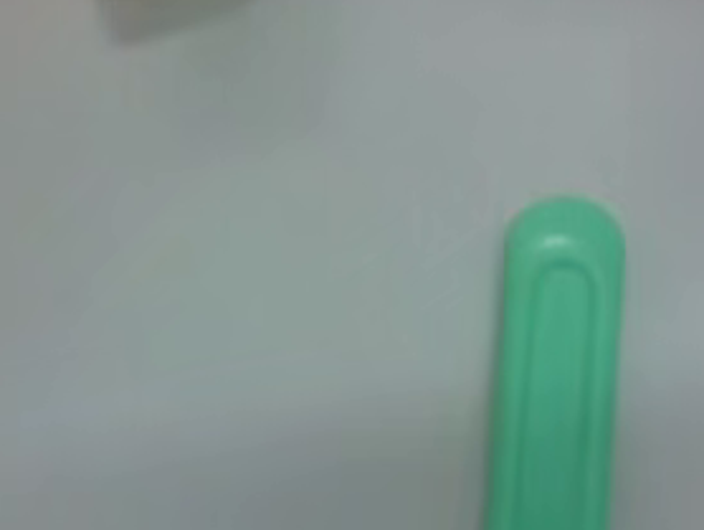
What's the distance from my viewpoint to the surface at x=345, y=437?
~20.9 centimeters
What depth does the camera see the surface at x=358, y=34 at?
~21.7 centimeters
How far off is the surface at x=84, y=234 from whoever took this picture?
~21.3 centimeters
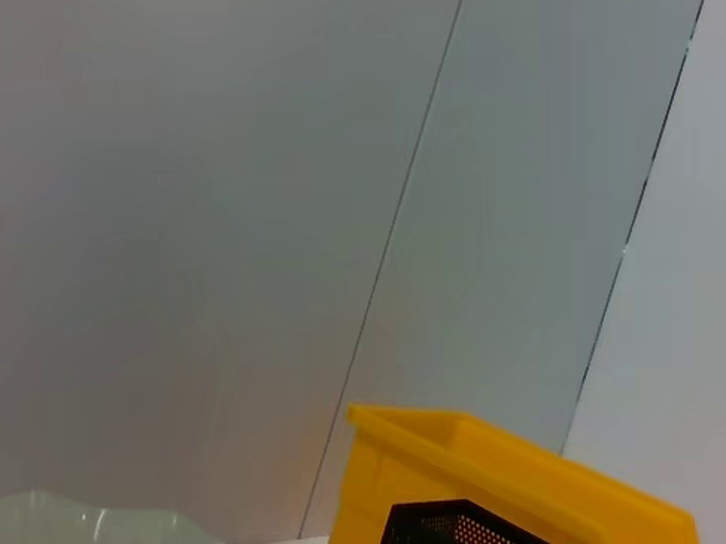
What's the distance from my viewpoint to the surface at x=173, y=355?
~54.3 centimeters
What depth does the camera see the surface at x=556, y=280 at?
~89.5 centimeters
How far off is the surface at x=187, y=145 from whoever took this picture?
~51.1 centimeters
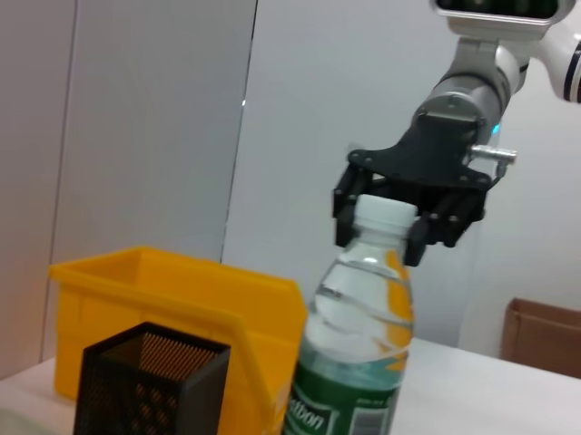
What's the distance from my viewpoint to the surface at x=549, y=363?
~243.8 centimeters
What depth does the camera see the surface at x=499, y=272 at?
~265.4 centimeters
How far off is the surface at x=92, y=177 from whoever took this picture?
~59.2 centimeters
